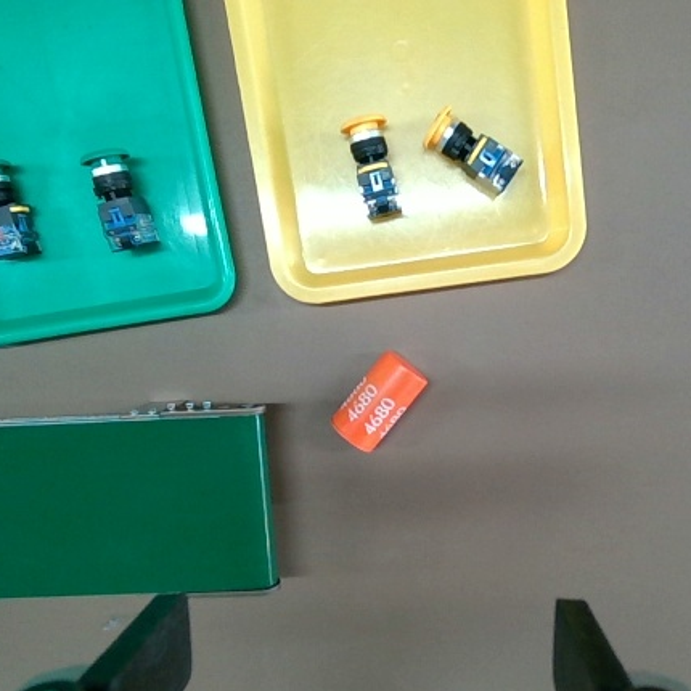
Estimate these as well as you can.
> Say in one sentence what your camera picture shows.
It shows a grey surface with green and yellow trays of push-button switch parts, an orange cylinder marked 4680, and a dark green box-like object, with two gripper fingers at the bottom edge.
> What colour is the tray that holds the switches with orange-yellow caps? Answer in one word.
Yellow
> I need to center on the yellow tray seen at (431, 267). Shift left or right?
Right
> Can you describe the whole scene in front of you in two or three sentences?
I see a grey surface with a green tray at the upper left and a yellow tray beside it, each holding two small push-button switch parts. An orange cylinder printed with 4680 lies below the yellow tray, and a dark green box-like object with a metal edge sits at the left. Two dark gripper fingers show at the bottom of the view.
